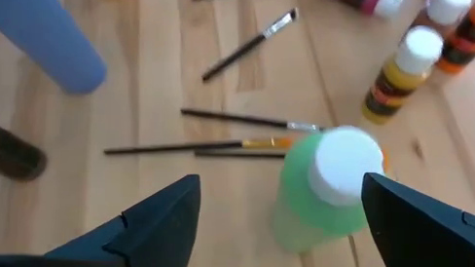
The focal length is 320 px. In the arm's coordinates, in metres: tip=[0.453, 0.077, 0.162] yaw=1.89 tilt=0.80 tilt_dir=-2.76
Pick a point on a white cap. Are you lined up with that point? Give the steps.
White cap: pixel (324, 189)
Spot straight below the gripper: (287, 213)
Offset right in the picture ≈ 0.014 m
Offset up in the picture ≈ 0.004 m
Picture right, in the arm's axes = (cos(yaw), sin(yaw)) = (cos(1.89), sin(1.89)) = (-0.314, 0.949)
Picture up, in the arm's axes = (-sin(yaw), cos(yaw)) = (-0.949, -0.314)
Move = offset right * picture right + offset up * picture up = 0.014 * (-0.314, 0.949) + 0.004 * (-0.949, -0.314) = (-0.008, 0.012) m
Target = tip + move = (0.453, 0.077) + (-0.008, 0.012) = (0.445, 0.089) m
Distance to move = sqrt((-0.008)^2 + 0.012^2) = 0.014 m
Lined up (within 0.02 m)? 0.014 < 0.02, so yes
